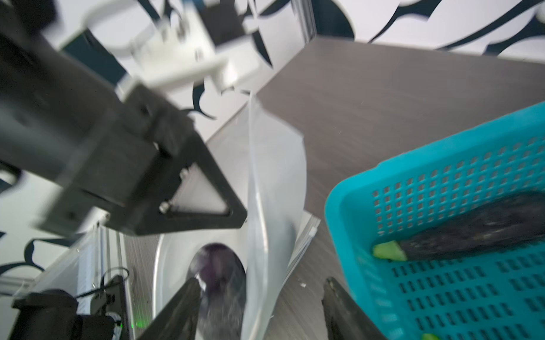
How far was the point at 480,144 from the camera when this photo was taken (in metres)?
0.173

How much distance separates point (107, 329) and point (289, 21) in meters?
0.762

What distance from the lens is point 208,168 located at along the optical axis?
127mm

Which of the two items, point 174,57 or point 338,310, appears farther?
point 174,57

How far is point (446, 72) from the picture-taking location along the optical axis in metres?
0.353

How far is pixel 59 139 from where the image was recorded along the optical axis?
8.4cm

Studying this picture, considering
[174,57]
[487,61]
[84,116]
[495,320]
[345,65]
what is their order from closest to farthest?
[84,116] → [174,57] → [495,320] → [487,61] → [345,65]

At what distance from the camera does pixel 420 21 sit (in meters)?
0.401

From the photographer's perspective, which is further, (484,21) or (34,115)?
(484,21)

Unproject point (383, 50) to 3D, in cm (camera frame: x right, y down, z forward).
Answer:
(24.2, -24.2, 44.4)

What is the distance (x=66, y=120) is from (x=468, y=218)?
0.314 meters

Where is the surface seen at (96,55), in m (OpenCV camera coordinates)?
(-0.349, -0.213, 0.385)

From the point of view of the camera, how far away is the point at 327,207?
191mm

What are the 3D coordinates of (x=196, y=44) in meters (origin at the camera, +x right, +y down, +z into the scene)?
(-0.047, -0.072, 0.121)

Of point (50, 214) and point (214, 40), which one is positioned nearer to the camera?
point (50, 214)

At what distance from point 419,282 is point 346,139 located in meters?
0.216

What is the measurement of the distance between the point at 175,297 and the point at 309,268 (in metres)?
0.225

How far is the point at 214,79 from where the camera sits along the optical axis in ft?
0.450

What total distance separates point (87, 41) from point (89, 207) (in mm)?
473

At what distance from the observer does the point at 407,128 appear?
0.324 m

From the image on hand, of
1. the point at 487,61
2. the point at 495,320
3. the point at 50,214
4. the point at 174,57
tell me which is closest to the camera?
the point at 50,214

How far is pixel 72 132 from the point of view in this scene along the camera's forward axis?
0.283 ft

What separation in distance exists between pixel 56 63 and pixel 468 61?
0.515m
